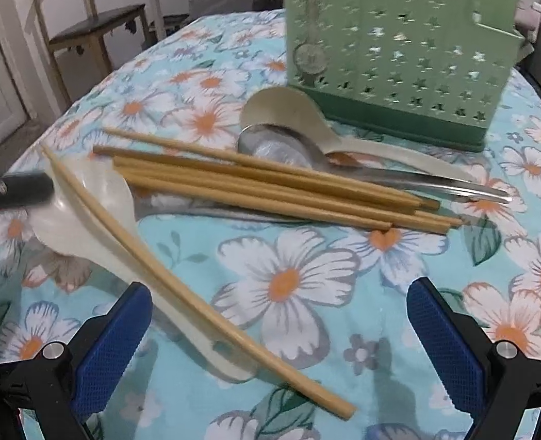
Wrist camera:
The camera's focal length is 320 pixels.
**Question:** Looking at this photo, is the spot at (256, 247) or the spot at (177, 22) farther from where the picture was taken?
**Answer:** The spot at (177, 22).

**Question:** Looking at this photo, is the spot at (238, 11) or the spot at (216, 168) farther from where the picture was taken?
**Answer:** The spot at (238, 11).

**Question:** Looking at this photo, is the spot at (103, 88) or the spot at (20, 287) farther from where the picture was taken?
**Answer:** The spot at (103, 88).

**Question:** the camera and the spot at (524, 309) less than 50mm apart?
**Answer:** No.

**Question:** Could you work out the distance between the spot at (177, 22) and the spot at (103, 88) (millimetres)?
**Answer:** 1630mm.

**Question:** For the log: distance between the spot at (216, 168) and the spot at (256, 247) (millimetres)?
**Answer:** 64mm.

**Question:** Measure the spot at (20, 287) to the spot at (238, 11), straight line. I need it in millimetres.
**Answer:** 1325mm.

